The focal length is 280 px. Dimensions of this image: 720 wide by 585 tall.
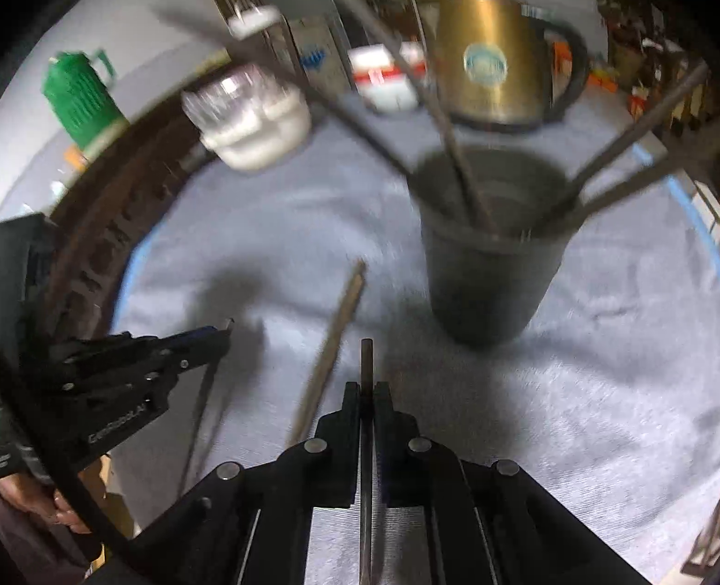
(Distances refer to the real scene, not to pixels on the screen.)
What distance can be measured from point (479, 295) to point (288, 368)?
0.138m

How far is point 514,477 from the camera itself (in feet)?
0.189

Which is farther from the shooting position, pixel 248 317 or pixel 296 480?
pixel 248 317

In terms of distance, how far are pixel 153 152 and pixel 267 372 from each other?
50.7 cm

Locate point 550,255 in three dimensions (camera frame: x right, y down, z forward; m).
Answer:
(0.074, -0.016, 0.093)

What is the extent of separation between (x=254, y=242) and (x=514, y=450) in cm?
29.0

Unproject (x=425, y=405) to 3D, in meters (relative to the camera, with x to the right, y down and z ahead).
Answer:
(0.039, 0.066, 0.155)

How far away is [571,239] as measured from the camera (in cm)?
18.5

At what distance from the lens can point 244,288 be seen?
0.249m

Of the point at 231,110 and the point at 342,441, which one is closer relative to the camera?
the point at 342,441

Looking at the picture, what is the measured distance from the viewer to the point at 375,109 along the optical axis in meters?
0.379

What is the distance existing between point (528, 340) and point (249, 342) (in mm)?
205

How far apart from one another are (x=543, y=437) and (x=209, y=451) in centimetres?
23.2

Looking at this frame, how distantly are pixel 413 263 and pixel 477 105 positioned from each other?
9.29 inches

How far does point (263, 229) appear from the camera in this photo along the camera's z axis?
290mm

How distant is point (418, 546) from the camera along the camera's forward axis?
0.108 meters

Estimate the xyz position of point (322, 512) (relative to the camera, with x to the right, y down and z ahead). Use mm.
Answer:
(-23, 131, 132)

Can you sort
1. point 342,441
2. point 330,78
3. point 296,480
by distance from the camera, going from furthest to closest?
point 330,78 → point 342,441 → point 296,480

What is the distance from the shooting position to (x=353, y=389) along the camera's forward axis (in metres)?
0.114

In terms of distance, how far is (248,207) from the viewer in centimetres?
32.8

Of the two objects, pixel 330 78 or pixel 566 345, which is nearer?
pixel 566 345

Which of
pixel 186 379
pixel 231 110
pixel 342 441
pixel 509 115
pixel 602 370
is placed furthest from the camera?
pixel 231 110

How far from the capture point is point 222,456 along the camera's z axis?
6.56 inches
